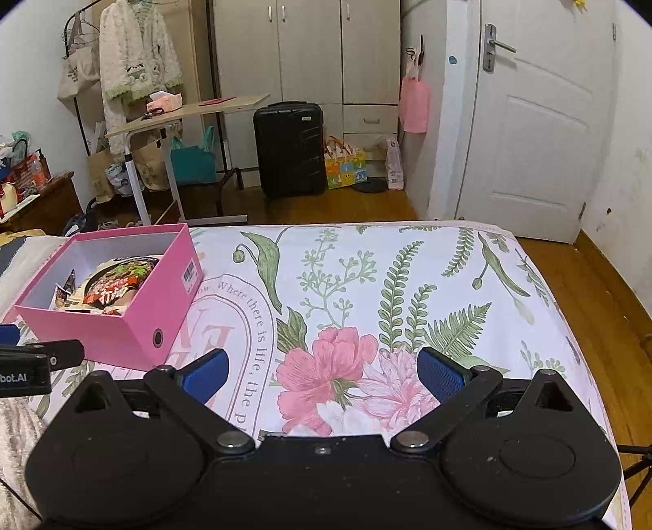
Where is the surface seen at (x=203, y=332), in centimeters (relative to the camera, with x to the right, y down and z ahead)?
(-16.8, 7.0, 40.8)

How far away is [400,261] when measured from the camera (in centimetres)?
50.3

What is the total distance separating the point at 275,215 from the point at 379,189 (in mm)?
655

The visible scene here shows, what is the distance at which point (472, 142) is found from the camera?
3.644 ft

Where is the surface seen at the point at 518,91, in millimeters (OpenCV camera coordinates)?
(849, -821, 904)

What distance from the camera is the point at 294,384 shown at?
1.100ft

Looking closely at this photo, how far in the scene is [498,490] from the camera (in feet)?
0.121

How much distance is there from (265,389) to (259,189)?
1674 millimetres

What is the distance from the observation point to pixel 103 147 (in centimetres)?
141.9

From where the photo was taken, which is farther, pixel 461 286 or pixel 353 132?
pixel 353 132

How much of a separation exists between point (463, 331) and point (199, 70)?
1911 mm

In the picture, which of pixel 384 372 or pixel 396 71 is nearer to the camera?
pixel 384 372

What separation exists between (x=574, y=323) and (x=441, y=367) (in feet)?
4.349

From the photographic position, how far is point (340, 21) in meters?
1.220

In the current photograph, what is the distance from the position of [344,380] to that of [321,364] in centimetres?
3.5

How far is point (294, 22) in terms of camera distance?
1204 mm

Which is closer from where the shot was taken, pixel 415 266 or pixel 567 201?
pixel 415 266

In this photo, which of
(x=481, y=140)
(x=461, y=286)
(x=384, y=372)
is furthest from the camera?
(x=481, y=140)

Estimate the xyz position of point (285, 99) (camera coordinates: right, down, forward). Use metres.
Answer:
(-0.208, -1.057, 1.518)

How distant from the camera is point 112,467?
4.0 centimetres

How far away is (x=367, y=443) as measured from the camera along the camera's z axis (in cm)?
5.7

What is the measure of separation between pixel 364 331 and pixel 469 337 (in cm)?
14.5

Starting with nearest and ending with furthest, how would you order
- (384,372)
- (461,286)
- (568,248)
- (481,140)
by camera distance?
(384,372) < (461,286) < (481,140) < (568,248)
